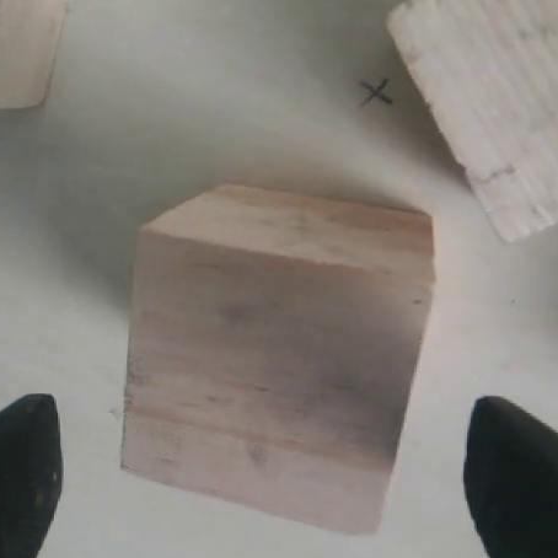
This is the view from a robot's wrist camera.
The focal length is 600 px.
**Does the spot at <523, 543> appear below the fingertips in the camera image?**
yes

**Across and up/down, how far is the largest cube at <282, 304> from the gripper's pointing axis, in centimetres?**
0.4 cm to the right; 2.4 cm up

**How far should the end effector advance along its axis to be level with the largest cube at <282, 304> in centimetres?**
0.8 cm

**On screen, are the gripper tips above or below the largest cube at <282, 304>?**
below

